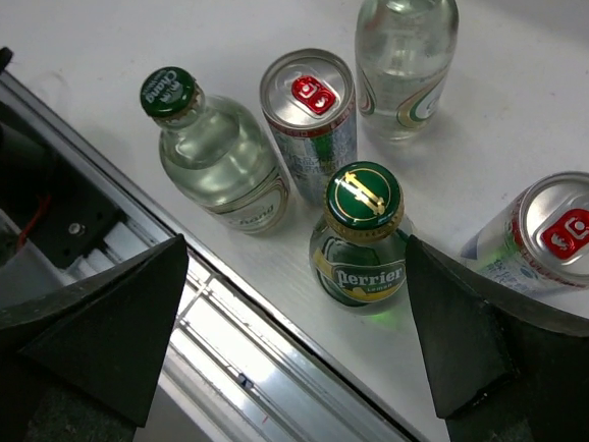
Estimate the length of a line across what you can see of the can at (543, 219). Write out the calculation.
True size ≈ 5.4 cm
Endpoints: (543, 179), (543, 291)
Size in pixels = 291 - 179 = 112 px
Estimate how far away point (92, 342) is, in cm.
8.6
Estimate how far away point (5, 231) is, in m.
0.36
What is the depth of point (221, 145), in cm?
21.0
